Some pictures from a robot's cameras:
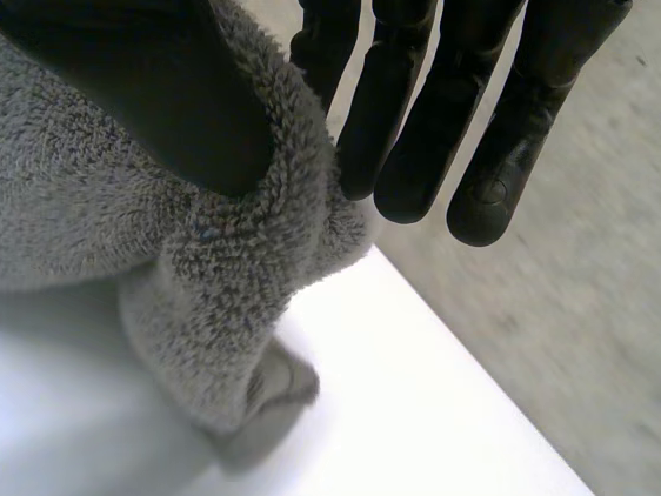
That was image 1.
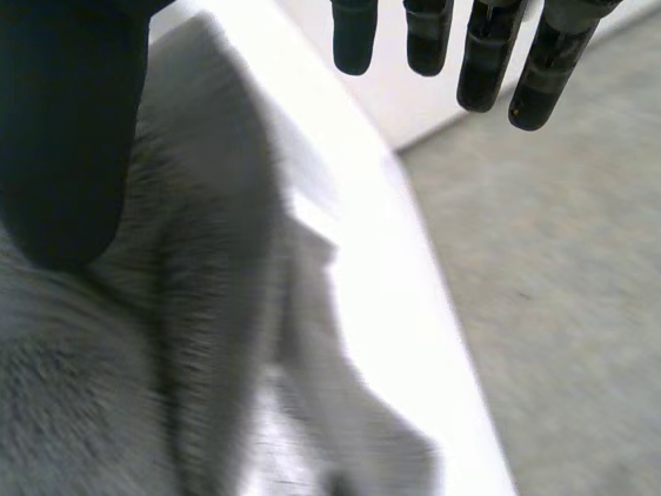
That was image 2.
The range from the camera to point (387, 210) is 63.7cm.
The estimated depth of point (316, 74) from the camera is 63.0cm.
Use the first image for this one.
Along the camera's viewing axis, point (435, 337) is 65.7cm out.
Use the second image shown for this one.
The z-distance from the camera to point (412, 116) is 80.5cm.
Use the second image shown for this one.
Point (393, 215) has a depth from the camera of 65.7cm.
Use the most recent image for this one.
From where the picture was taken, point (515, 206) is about 70.2cm away.
